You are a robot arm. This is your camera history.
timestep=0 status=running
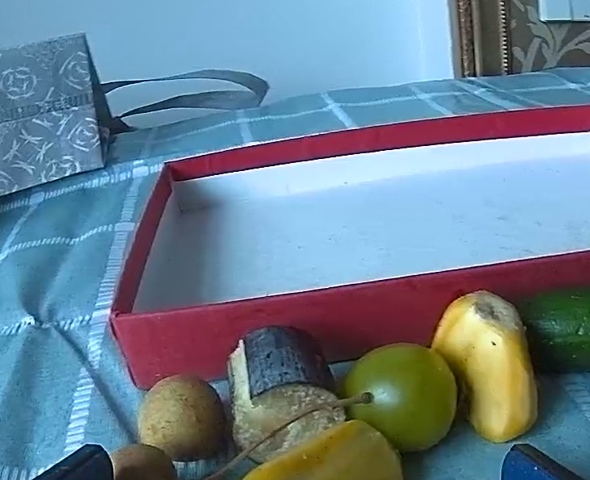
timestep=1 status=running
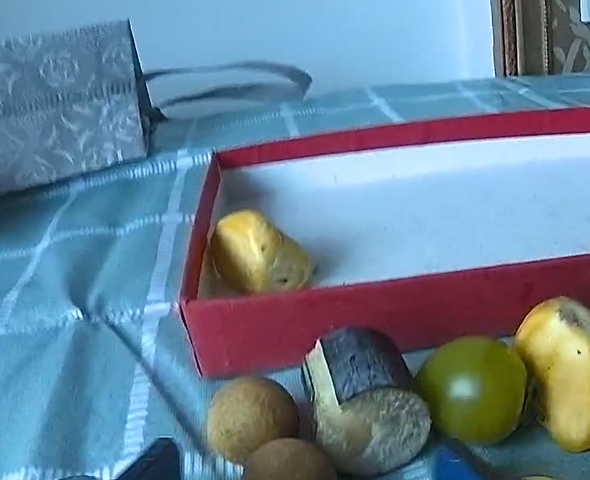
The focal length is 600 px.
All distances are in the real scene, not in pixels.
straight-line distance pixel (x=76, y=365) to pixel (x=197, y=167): 24.0 centimetres
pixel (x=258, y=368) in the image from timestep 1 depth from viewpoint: 21.9 centimetres
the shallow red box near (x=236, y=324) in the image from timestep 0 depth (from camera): 21.1 centimetres
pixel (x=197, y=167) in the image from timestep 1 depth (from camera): 45.3 centimetres
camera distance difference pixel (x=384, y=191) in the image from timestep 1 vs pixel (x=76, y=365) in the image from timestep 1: 12.0 centimetres
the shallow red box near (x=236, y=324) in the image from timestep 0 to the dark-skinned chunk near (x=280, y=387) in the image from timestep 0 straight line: 4.8 centimetres
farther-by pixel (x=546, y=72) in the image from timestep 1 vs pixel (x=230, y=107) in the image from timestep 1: 9.8 centimetres
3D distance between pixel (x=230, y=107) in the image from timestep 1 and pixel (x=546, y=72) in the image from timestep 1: 40.8 centimetres
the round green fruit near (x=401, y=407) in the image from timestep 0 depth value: 16.7 centimetres
